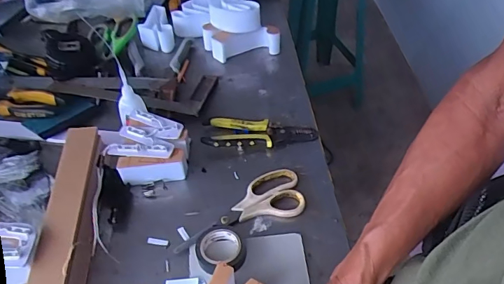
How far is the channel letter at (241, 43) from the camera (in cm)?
79.4
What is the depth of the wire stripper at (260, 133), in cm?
65.6
